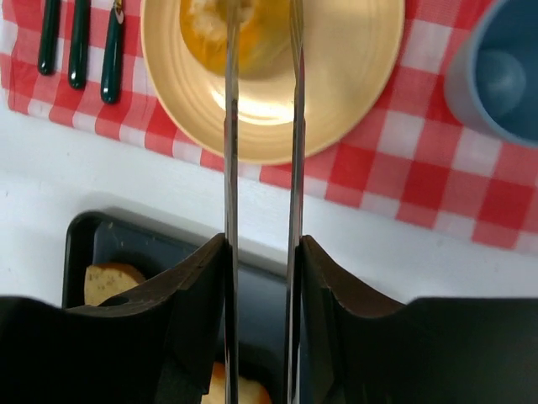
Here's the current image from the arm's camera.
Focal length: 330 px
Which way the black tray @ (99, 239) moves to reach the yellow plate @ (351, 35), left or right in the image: right.
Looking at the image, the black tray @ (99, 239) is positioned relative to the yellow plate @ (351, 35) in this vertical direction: down.
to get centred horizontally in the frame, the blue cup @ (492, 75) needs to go left.
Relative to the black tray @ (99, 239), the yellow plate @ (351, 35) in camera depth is closer.
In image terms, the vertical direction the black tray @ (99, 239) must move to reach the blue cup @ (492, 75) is up.
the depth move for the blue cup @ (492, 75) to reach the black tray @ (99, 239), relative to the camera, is farther
